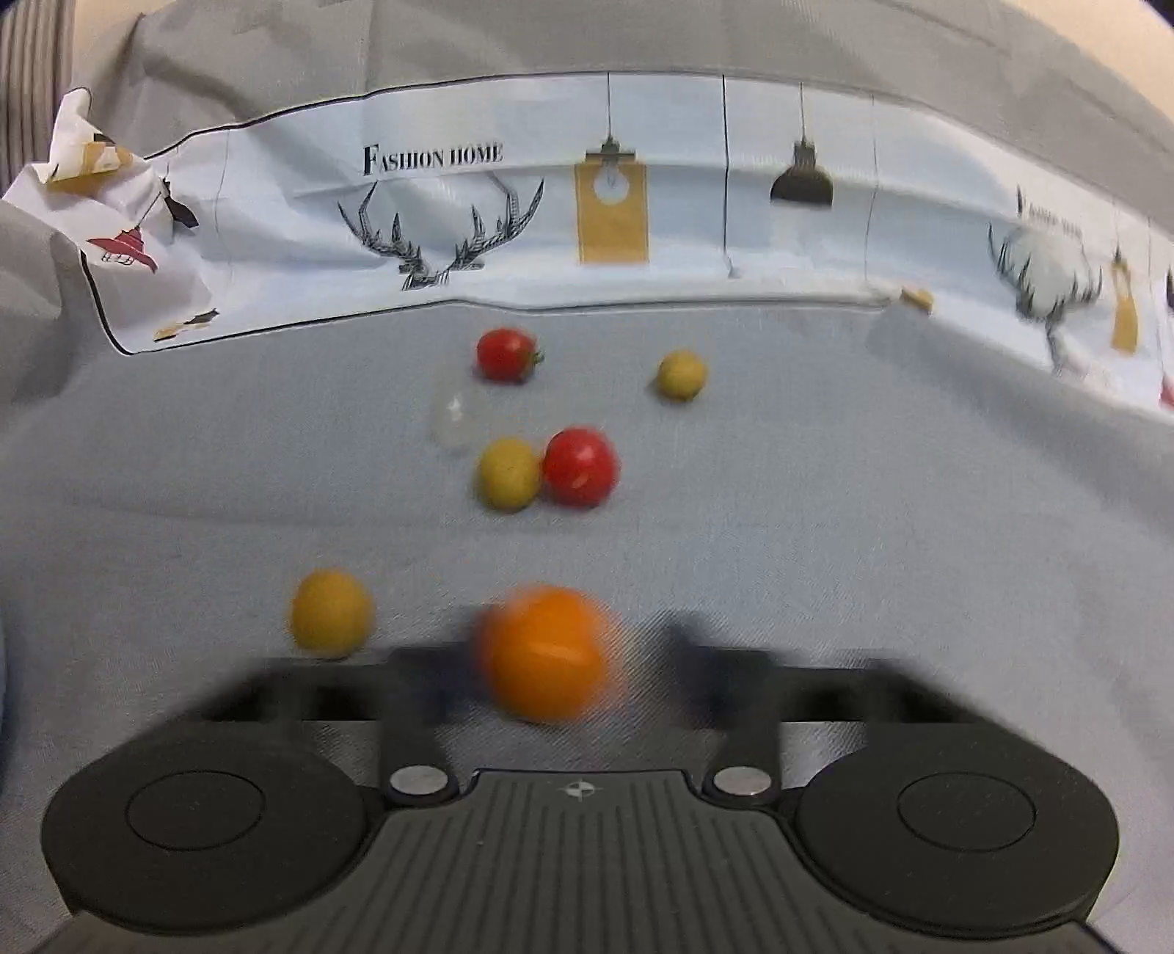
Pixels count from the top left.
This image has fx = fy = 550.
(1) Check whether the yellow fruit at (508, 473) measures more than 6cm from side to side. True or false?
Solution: False
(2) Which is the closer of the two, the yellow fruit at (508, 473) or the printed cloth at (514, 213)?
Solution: The yellow fruit
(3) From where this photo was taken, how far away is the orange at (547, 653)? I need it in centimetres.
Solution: 11.9cm
